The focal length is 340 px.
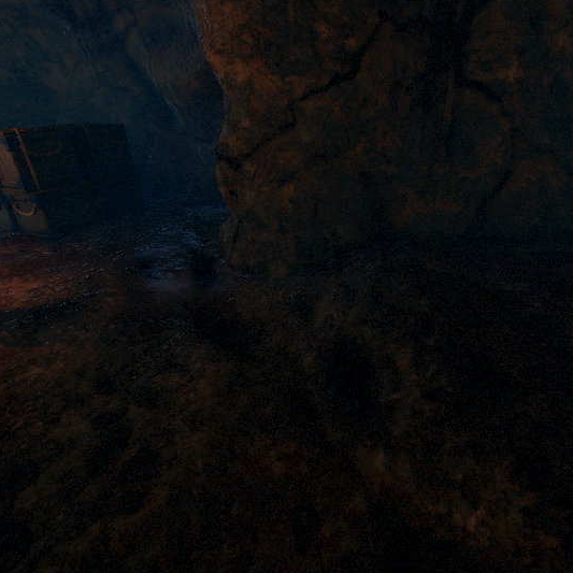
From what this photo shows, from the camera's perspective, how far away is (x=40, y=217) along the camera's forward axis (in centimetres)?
581

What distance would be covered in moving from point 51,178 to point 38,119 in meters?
5.95

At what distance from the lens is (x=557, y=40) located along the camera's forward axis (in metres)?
4.53

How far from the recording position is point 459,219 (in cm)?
460

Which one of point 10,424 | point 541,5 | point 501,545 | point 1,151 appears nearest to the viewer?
point 501,545

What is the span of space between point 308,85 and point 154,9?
20.7ft

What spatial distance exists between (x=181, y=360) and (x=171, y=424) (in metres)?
0.64

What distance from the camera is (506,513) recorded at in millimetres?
1430

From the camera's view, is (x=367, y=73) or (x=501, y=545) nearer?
(x=501, y=545)

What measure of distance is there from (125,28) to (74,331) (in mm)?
8230

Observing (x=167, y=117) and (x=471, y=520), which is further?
(x=167, y=117)

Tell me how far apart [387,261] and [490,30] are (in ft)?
10.3

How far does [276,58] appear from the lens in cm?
354

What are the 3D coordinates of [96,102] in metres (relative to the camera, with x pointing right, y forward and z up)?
(-5.32, 9.64, 5.15)

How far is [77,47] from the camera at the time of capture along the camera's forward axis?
8.77m

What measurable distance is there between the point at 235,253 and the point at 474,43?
379cm

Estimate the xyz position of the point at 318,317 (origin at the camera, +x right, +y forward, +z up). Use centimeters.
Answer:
(28, 296, -27)

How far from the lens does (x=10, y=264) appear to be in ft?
16.2

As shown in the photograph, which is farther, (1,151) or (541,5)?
(1,151)

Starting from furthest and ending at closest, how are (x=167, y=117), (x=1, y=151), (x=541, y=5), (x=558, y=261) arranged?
(x=167, y=117), (x=1, y=151), (x=541, y=5), (x=558, y=261)

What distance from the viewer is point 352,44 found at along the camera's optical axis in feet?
11.8

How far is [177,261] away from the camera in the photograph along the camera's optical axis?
465 centimetres

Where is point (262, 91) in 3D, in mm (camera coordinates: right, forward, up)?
(-251, 3653, 2074)
